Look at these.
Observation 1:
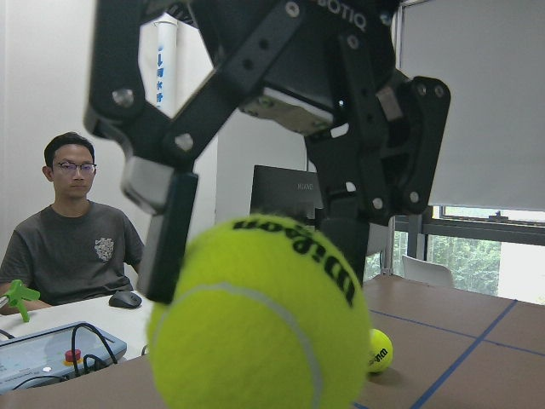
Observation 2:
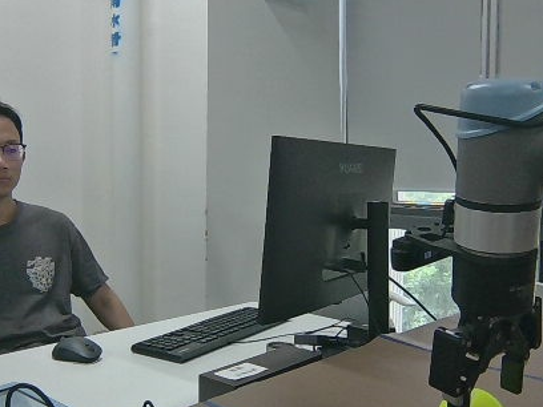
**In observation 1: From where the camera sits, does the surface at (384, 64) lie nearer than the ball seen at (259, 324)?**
No.

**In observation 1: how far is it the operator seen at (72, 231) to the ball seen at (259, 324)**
Close to 1689 millimeters.

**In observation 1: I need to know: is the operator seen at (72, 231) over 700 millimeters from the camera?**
Yes.

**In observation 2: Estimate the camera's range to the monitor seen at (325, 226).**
Maybe 1154 millimeters.

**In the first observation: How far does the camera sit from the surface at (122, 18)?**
106 millimeters, roughly.

